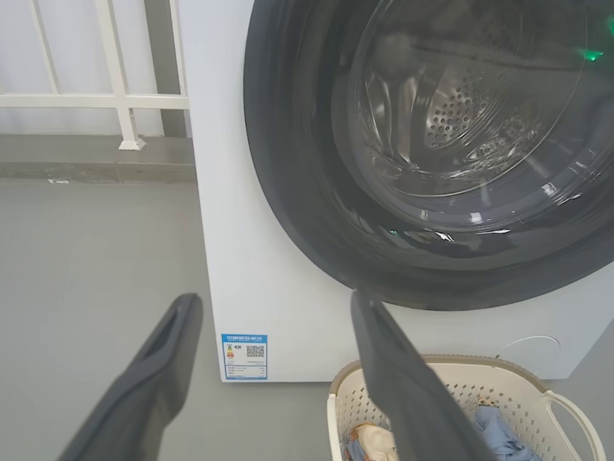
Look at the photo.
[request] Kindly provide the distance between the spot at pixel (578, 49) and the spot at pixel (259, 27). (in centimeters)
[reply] Approximately 30.2 cm
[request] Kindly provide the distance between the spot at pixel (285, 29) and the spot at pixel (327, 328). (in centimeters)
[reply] Approximately 36.0 cm
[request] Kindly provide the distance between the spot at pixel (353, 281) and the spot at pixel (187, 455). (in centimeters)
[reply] Approximately 31.9 cm
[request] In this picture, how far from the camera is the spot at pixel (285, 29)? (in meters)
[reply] Approximately 0.293 m
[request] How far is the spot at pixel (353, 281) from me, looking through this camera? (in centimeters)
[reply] Approximately 42.6 cm
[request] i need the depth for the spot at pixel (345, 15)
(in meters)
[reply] Approximately 0.309 m
